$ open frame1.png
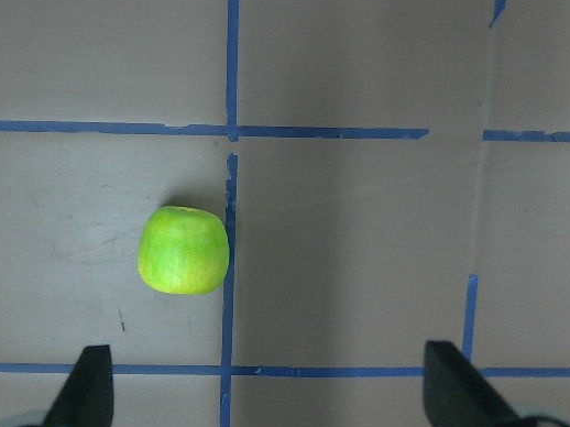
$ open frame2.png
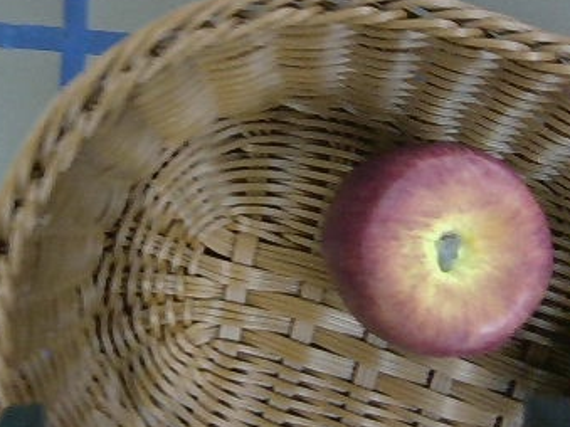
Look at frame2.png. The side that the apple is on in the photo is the right.
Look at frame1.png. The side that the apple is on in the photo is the left.
